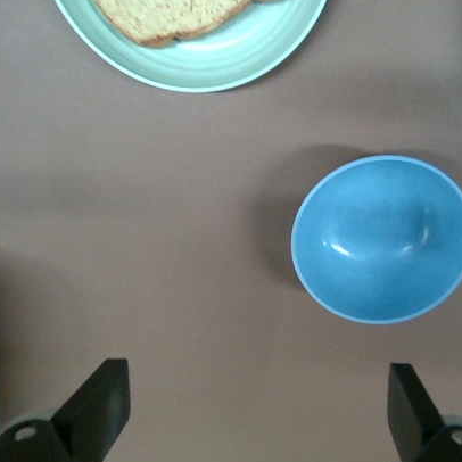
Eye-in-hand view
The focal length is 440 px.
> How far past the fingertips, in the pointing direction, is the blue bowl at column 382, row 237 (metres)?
0.211 m
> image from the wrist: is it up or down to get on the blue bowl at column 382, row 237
up
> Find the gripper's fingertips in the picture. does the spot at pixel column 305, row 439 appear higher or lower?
lower
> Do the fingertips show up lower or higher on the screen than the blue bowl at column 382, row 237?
lower
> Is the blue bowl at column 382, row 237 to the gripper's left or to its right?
right
